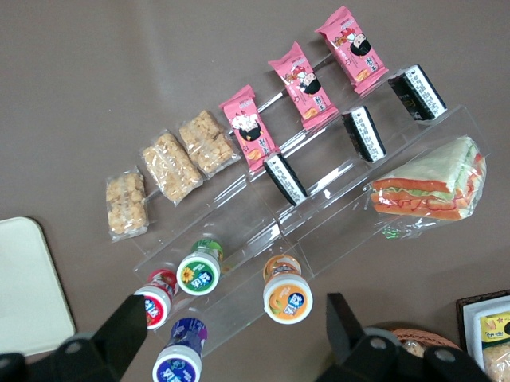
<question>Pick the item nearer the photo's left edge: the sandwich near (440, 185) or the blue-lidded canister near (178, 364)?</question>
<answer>the blue-lidded canister</answer>
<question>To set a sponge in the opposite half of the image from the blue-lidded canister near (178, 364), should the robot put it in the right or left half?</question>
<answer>right</answer>
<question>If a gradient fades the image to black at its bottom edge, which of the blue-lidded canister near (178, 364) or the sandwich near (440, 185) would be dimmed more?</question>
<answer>the blue-lidded canister</answer>
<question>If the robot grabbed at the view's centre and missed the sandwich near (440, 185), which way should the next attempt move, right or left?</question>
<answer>right</answer>
